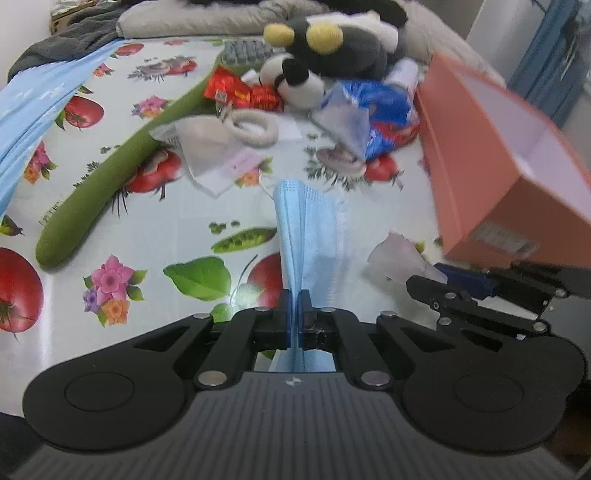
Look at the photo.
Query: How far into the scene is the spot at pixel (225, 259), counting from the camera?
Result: 0.212 metres
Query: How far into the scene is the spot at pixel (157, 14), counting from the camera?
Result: 0.450 metres
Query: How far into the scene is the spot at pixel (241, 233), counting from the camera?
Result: 0.229 metres
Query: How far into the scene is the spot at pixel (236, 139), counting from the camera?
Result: 0.288 metres
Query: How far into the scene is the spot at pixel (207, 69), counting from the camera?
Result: 0.385 metres
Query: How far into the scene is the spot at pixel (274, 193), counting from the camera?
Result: 0.193 metres
